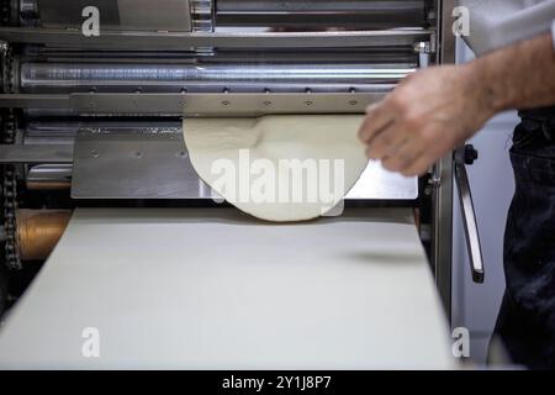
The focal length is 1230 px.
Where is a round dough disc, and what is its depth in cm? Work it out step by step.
Location: (278, 162)
Opposite edges: (189, 154), (365, 167)
Apparent span = sqrt((365 - 189)^2 + (167 - 154)^2) = 176 px
Physical span ≈ 21.5 cm
Distance = focal length * physical span / apparent span = 1230 * 21.5 / 176 = 150.3 cm
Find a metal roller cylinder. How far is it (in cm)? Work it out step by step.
Location: (197, 78)
Opposite edges: (20, 78), (412, 67)
Apparent span = sqrt((412 - 20)^2 + (78 - 67)^2) = 392 px
Physical span ≈ 49.1 cm
Distance = focal length * physical span / apparent span = 1230 * 49.1 / 392 = 154.1 cm
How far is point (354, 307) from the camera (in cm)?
130.1
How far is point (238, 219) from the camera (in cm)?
152.2
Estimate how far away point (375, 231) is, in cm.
147.9
